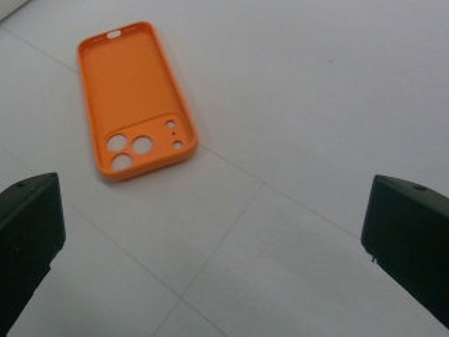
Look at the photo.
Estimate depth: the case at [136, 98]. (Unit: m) 0.25 m.
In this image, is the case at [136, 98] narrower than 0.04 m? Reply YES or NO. NO.
